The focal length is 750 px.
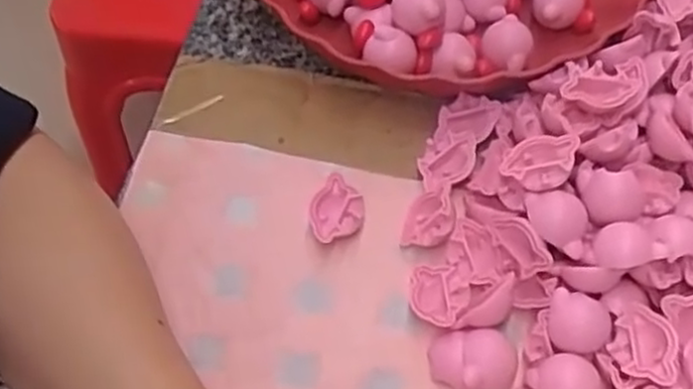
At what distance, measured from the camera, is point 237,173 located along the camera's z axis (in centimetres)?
39.5

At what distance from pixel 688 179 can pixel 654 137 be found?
0.084 feet

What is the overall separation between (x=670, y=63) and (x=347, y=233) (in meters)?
0.186

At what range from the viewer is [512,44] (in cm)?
41.6

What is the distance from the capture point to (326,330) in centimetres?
36.5

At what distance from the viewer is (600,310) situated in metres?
0.342

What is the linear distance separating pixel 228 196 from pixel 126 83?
0.476 meters

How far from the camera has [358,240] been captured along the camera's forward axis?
38.2 cm

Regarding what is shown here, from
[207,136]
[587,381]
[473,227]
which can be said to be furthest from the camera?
[207,136]

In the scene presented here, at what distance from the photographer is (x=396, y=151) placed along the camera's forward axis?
406mm

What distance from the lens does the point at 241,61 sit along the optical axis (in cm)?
44.0

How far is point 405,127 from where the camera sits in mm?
411

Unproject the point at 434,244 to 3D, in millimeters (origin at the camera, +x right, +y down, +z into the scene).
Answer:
(43, 25, 373)

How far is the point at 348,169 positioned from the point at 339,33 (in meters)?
0.092

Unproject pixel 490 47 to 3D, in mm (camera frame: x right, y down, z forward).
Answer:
(81, -83, 425)

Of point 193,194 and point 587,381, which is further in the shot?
point 193,194

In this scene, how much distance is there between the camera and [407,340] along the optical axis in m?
0.360

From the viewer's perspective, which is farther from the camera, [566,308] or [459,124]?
[459,124]

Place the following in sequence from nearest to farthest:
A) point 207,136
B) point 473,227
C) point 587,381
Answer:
point 587,381
point 473,227
point 207,136

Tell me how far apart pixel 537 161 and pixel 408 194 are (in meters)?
0.069

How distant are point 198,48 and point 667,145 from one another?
0.861 ft

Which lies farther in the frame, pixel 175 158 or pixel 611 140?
pixel 175 158

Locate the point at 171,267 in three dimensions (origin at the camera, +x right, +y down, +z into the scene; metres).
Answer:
(-0.089, 0.037, 0.379)
